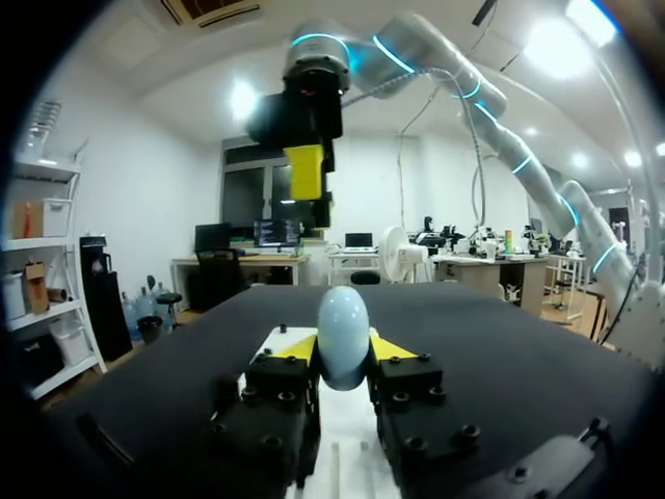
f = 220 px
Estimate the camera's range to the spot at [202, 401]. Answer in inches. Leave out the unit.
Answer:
5.3
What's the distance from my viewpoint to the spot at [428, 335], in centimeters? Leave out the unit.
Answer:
29.4
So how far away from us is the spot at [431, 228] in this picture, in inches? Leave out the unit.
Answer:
75.6
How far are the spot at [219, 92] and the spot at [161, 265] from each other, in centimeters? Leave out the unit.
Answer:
194.7
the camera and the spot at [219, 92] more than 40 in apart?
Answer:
yes
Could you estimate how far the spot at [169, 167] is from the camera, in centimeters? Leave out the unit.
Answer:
183.0
